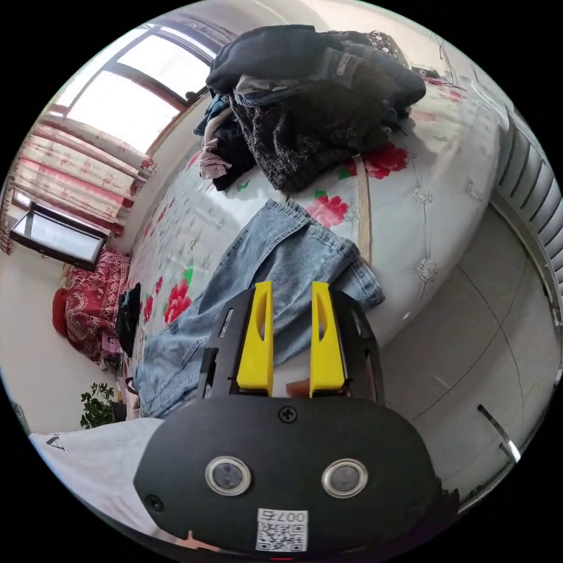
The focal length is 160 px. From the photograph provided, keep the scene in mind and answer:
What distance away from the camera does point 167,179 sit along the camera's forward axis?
1.268 meters

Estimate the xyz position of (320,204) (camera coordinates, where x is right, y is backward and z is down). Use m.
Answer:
(0.068, -0.265, -0.149)

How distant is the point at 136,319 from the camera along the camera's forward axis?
732 mm

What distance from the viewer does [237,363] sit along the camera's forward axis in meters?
0.067

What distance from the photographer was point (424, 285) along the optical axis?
16.4cm

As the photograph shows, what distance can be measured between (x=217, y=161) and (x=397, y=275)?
1.803 feet

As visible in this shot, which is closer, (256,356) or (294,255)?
(256,356)

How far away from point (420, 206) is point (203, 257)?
1.590 feet

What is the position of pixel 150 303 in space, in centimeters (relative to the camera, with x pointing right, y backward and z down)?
(-62.1, -63.0, 6.9)

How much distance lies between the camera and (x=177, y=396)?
1.057 feet

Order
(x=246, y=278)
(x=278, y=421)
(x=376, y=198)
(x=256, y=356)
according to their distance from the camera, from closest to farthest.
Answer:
(x=278, y=421) < (x=256, y=356) < (x=376, y=198) < (x=246, y=278)

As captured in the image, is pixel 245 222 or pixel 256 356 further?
pixel 245 222

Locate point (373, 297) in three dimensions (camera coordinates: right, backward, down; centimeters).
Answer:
(10.1, -16.6, 0.9)

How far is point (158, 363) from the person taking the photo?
41.2 centimetres

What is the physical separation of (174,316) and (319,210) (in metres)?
0.490

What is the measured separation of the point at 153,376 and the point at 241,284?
494 millimetres

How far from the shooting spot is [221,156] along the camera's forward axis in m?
0.393

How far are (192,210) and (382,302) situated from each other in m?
0.738

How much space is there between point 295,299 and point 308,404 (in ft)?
0.556

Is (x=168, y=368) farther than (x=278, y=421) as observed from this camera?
Yes

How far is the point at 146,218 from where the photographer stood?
138.9 centimetres

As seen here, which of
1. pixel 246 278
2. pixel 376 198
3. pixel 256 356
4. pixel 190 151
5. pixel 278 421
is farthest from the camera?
pixel 190 151

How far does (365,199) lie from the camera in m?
0.221
